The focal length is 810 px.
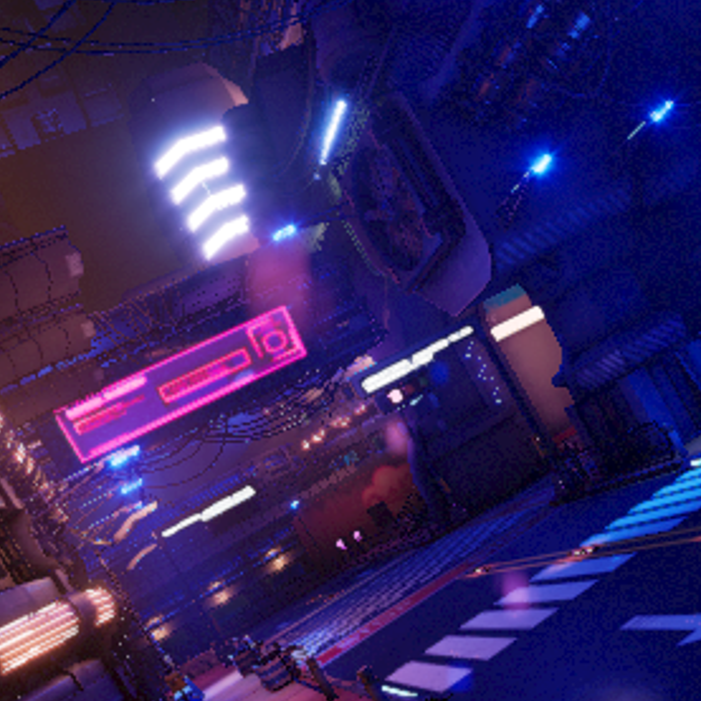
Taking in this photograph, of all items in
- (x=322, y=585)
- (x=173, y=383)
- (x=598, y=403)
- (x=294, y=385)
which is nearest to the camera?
(x=598, y=403)

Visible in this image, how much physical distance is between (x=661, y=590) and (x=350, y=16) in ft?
81.9

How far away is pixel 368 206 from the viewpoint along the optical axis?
27.9 m

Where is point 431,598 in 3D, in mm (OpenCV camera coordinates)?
(2506, 7657, 23819)

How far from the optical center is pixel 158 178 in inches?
2924

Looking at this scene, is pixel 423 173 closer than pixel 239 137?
Yes

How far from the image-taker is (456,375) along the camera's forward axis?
146 ft

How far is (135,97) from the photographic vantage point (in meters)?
74.5

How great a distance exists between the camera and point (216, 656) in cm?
4048

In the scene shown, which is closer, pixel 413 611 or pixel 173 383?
pixel 413 611

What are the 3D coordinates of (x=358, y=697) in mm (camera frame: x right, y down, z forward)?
(150, 7125, 15699)

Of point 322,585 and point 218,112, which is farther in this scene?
point 218,112

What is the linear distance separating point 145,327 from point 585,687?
33.3 meters

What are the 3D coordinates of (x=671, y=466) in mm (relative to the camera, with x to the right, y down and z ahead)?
(8999, 3257, 21513)

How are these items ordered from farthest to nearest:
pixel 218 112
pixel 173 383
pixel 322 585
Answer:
pixel 218 112 → pixel 322 585 → pixel 173 383

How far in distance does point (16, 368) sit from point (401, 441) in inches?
1688

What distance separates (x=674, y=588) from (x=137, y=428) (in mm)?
32084

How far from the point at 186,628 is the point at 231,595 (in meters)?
4.03

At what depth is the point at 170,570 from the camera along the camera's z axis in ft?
196

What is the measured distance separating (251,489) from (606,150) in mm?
22792

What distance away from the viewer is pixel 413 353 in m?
28.2

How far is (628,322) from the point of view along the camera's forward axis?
25.4 m

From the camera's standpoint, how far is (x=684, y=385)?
951 inches
